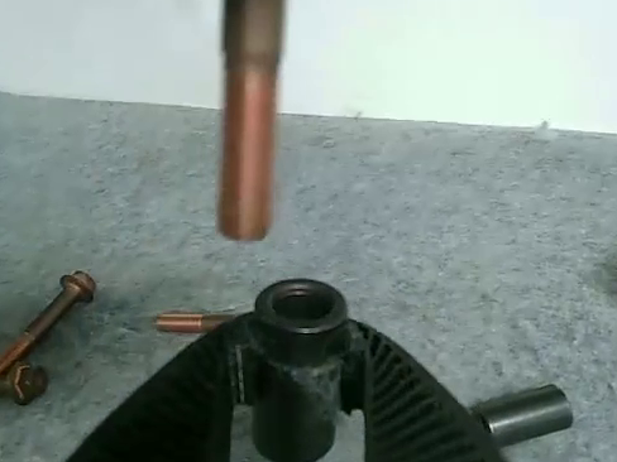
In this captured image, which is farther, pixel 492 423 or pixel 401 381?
pixel 492 423

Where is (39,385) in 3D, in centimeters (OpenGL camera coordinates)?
(-12.8, -7.4, -28.0)

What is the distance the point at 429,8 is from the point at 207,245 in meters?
0.240

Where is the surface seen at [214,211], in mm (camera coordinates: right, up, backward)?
(-65, 14, -398)

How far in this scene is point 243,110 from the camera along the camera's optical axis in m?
0.091

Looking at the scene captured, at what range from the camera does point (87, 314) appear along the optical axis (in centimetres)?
32.6

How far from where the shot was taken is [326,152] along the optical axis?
0.445m

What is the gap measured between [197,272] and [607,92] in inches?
12.32

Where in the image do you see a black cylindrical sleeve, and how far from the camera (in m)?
[296,385], 0.108 m

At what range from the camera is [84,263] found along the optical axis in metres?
0.368

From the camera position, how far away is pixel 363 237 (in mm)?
351

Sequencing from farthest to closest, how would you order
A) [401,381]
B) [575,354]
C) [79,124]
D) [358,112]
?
[79,124] → [358,112] → [575,354] → [401,381]

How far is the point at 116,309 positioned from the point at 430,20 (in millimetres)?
301

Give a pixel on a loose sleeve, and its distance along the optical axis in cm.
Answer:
(525, 413), 22.2 cm

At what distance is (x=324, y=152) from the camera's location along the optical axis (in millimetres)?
446

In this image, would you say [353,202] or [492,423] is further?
[353,202]

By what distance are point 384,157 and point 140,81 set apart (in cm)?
28.5

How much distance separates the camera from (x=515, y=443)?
0.222m

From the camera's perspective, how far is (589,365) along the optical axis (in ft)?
0.817
